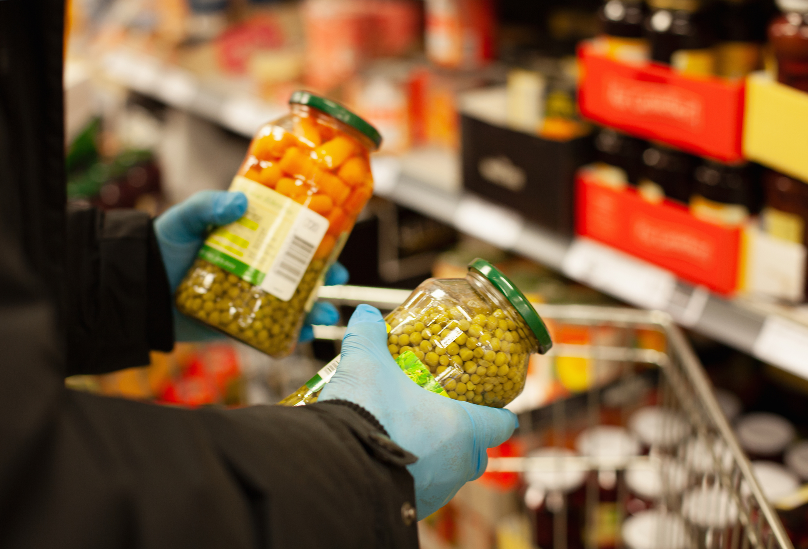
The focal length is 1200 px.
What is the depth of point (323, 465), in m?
0.72
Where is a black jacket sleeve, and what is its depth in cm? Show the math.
Position in the image: (115, 292)
Edges: (111, 211), (118, 368)
Apparent size = sqrt((118 - 111)**2 + (368 - 211)**2) = 157 px
Real size ~ 13.0 cm
Depth = focal length * real size / apparent size = 1200 * 13.0 / 157 = 99.4 cm
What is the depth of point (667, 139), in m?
1.10
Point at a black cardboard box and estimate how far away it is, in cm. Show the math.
Position in the image: (523, 171)
Edges: (462, 141), (574, 195)
Apparent size = sqrt((574 - 462)**2 + (195 - 141)**2) = 124 px
Real size ~ 12.9 cm
Depth = focal length * real size / apparent size = 1200 * 12.9 / 124 = 124.8 cm
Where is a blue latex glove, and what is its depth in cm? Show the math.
Position in the image: (415, 413)
Edges: (343, 339), (478, 476)
Apparent size = sqrt((478 - 343)**2 + (476 - 339)**2) = 192 px
Real size ~ 12.5 cm
Depth = focal length * real size / apparent size = 1200 * 12.5 / 192 = 78.1 cm
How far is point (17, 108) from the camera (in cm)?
71.4
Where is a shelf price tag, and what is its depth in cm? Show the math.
Position in the image: (619, 274)
Edges: (566, 253), (672, 295)
Apparent size = sqrt((672 - 566)**2 + (295 - 253)**2) = 114 px
Real size ~ 11.0 cm
Depth = focal length * real size / apparent size = 1200 * 11.0 / 114 = 115.8 cm
